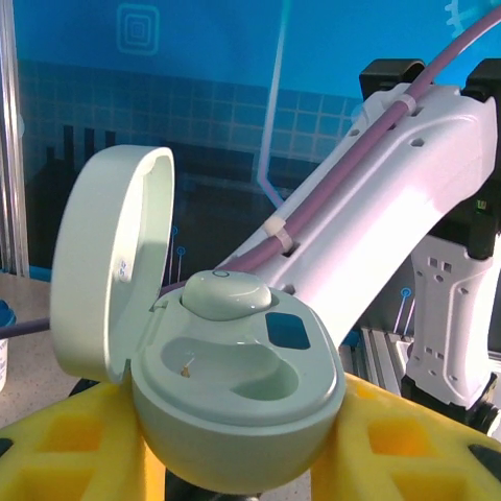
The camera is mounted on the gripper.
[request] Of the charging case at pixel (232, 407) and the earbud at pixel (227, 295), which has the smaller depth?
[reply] charging case
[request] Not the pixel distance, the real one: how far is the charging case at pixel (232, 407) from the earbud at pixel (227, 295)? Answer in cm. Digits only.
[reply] 3.1
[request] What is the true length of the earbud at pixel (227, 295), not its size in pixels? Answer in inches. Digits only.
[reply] 0.9
